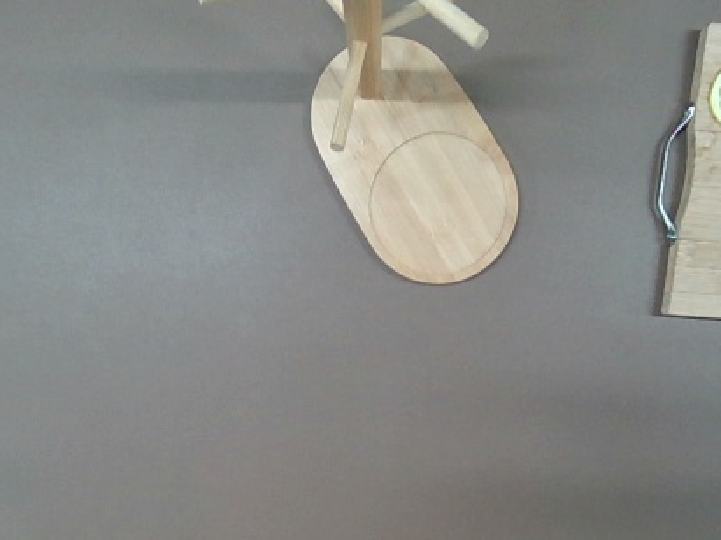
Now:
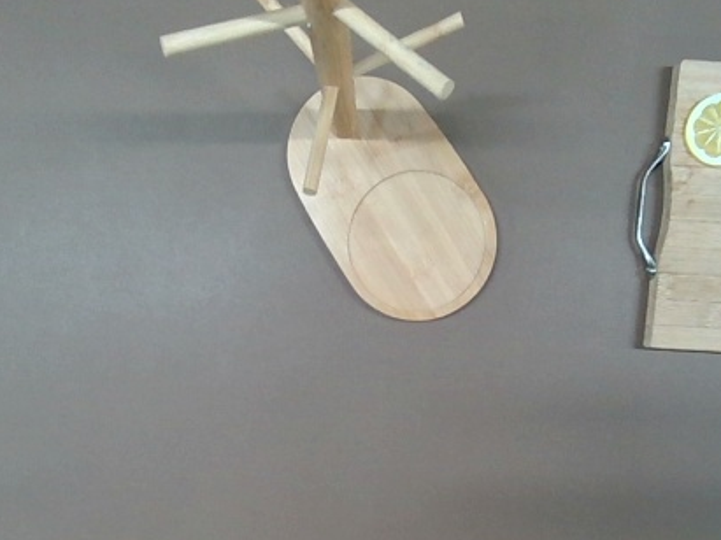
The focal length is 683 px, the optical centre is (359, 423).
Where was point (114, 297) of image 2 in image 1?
[137, 255]
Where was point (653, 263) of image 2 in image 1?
[673, 230]
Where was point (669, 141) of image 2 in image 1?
[694, 105]
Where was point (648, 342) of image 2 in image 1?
[666, 309]
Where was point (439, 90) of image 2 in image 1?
[473, 39]
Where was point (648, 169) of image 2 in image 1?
[671, 134]
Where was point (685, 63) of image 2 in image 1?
[712, 27]
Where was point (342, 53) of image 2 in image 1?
[373, 6]
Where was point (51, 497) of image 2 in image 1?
[72, 453]
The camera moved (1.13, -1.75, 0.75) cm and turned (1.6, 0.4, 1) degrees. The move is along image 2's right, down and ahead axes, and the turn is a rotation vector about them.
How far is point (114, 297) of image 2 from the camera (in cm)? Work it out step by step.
Match in image 1: (137, 255)
Lens distortion: small
Without the rotation = (137, 255) rotated by (-1.6, -0.4, -1) degrees = (130, 279)
Disparity in y = 279 - 297 = -18 px
Pixels from centre = 279 - 423 = -144 px
Depth = (focal length * move down - pixels from centre * move ahead) / disparity = (683 * (-1.75) - (-144) * 0.75) / (-18) = (-1195.25 - (-108)) / (-18) = -1087.25 / (-18) = 60.4 cm
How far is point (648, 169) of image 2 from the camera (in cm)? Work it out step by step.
Match in image 1: (671, 134)
Lens distortion: small
Without the rotation = (671, 134) rotated by (-1.6, -0.4, -1) degrees = (657, 152)
Disparity in y = 152 - 169 = -17 px
Pixels from centre = 152 - 423 = -271 px
Depth = (focal length * move down - pixels from centre * move ahead) / disparity = (683 * (-1.75) - (-271) * 0.75) / (-17) = (-1195.25 - (-203.25)) / (-17) = -992 / (-17) = 58.4 cm
